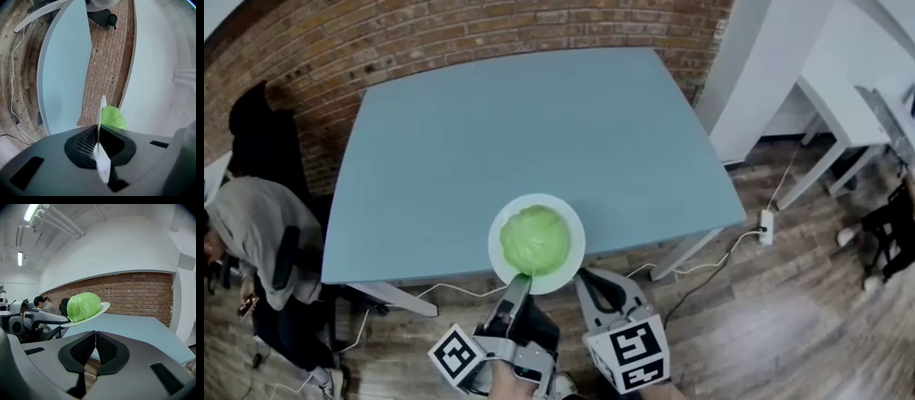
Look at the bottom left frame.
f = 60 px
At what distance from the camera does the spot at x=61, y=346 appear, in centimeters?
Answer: 4.9cm
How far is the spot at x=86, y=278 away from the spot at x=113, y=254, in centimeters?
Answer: 61.9cm
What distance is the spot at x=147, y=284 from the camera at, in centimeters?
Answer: 69.0cm
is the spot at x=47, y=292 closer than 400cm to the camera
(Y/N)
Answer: Y
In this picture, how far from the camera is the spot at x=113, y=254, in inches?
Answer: 29.6in
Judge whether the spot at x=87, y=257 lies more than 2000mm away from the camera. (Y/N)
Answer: N
